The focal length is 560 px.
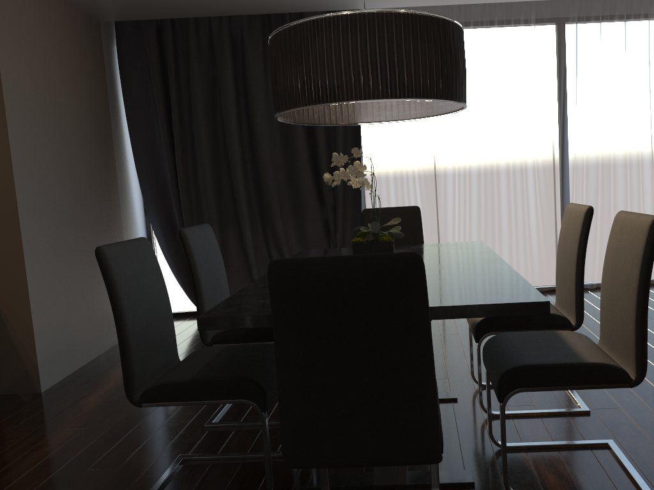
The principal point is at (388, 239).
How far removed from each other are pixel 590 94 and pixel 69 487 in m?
4.84

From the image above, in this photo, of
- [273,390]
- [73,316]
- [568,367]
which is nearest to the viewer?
[568,367]

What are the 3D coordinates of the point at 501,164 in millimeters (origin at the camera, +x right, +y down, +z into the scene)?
(1026, -687, 5134)

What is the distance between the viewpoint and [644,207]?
525 centimetres

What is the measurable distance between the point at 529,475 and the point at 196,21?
4.28 meters

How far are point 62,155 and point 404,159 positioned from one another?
2682 millimetres

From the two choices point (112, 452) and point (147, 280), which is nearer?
point (147, 280)

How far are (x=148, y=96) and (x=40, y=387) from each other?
256 cm

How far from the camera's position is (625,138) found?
5.11m

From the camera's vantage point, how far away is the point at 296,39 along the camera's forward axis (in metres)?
2.02

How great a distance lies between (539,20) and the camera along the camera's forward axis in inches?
197

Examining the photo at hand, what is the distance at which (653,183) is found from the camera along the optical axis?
5176mm

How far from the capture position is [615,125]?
517 centimetres

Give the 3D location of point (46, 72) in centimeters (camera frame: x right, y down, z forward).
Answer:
(-220, -107, 361)

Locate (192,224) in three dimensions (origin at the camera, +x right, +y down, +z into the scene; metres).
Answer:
(-1.67, -0.12, 4.78)

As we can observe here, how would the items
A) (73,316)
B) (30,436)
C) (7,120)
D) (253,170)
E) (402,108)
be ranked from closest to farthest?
1. (402,108)
2. (30,436)
3. (7,120)
4. (73,316)
5. (253,170)

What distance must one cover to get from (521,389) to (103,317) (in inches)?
134

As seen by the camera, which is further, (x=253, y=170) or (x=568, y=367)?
(x=253, y=170)

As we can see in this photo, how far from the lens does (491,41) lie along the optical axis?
5036mm

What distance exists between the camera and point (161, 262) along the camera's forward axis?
5.14 m

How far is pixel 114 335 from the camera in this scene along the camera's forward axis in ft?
14.1

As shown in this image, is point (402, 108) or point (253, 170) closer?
point (402, 108)

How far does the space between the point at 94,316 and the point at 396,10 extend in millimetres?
3269
